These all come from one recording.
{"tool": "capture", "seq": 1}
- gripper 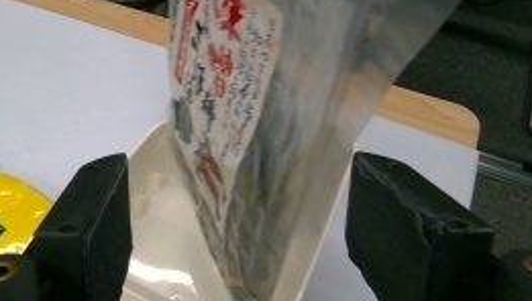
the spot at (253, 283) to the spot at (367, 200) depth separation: 11.1 centimetres.
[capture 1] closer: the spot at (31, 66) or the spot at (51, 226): The spot at (51, 226).
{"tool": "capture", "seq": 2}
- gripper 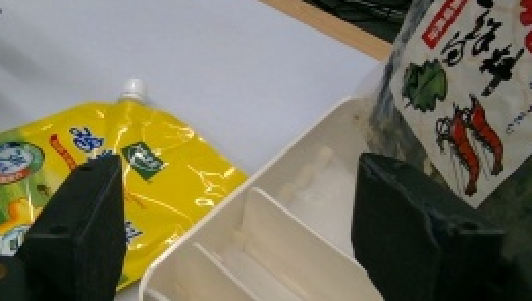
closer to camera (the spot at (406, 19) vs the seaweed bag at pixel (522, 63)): The seaweed bag at pixel (522, 63).
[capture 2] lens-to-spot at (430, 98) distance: 23.8 centimetres.
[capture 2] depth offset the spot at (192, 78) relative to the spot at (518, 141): 20.0 centimetres.
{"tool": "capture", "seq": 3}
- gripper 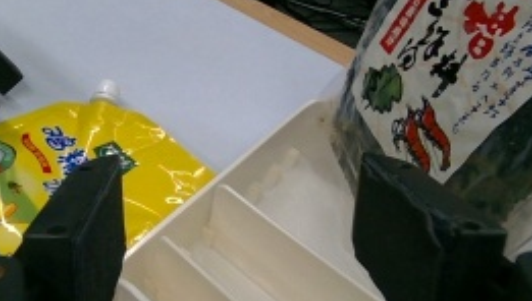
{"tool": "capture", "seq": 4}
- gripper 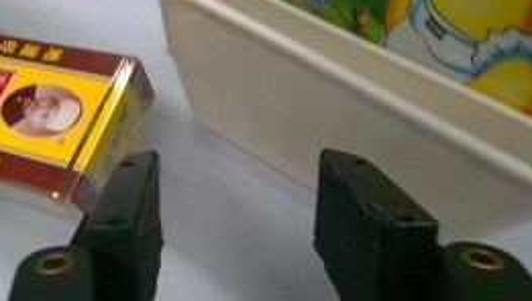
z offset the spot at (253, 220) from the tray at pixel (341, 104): 6.9 centimetres.
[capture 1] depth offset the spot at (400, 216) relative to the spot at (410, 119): -36.0 centimetres.
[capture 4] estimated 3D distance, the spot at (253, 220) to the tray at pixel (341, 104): 8.4 centimetres.
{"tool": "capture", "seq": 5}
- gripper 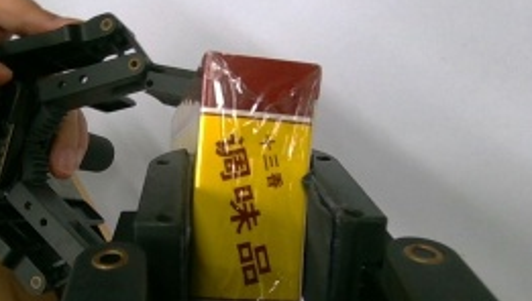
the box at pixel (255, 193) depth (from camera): 9.0 centimetres.
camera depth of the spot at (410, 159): 24.2 centimetres.
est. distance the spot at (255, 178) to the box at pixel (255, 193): 0.3 centimetres.
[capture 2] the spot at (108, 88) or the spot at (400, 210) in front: The spot at (400, 210).
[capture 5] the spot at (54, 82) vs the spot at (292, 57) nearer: The spot at (54, 82).
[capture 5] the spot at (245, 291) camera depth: 9.0 centimetres.
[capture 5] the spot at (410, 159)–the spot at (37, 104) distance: 18.5 centimetres.
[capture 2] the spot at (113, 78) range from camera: 37.0 centimetres.
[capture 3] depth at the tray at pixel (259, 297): 26.1 centimetres.
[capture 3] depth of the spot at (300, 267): 23.7 centimetres.
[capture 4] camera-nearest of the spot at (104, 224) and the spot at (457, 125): The spot at (104, 224).
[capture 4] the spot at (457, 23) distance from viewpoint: 13.4 centimetres.
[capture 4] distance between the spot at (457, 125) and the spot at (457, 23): 3.4 centimetres.
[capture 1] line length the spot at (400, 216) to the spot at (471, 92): 159.1 centimetres.
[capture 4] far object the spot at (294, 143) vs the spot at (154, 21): The spot at (154, 21).
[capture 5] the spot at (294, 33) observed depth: 29.3 centimetres.
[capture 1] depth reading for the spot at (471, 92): 153.1 centimetres.
